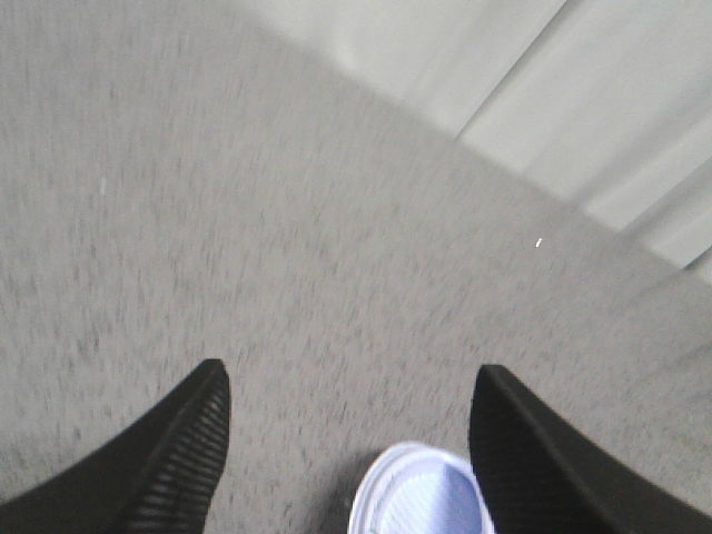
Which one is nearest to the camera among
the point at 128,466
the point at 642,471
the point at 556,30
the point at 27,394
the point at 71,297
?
the point at 128,466

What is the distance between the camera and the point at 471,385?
0.332 metres

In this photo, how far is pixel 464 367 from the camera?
33.9 cm

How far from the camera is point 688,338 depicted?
56.2 centimetres

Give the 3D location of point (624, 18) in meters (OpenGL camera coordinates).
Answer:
(0.227, 0.191, -0.469)

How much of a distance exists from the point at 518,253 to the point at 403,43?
0.208 metres

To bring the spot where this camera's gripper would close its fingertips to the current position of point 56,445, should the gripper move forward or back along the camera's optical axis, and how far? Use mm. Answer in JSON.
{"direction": "forward", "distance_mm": 75}

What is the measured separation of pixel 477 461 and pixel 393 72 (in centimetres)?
43.9

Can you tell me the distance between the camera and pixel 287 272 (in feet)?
1.000

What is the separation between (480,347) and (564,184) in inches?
12.53

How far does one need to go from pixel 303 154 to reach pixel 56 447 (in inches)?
9.56

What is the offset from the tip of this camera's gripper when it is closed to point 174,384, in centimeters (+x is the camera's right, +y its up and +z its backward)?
(-7.5, -2.5, -11.2)

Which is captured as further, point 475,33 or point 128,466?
point 475,33

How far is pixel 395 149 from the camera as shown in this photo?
461 millimetres

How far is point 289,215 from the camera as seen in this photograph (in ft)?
1.100

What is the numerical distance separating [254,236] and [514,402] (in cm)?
23.1

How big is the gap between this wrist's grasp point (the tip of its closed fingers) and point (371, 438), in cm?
16.2

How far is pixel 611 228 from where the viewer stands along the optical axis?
0.640 m

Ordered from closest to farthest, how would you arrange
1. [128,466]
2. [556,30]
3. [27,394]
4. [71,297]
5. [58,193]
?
[128,466] → [27,394] → [71,297] → [58,193] → [556,30]

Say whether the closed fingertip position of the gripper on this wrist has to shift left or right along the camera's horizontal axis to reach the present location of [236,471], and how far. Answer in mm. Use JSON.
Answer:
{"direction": "left", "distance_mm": 48}

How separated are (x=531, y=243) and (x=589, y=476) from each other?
44.4cm

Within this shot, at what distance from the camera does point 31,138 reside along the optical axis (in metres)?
0.265

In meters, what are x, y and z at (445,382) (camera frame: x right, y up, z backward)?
(0.052, -0.080, -0.321)

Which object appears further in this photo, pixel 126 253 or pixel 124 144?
pixel 124 144

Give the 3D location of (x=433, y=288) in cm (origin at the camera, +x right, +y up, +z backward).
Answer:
(5.2, -3.0, -37.1)

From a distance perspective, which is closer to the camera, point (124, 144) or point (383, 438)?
point (383, 438)

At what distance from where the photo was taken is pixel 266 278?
293mm
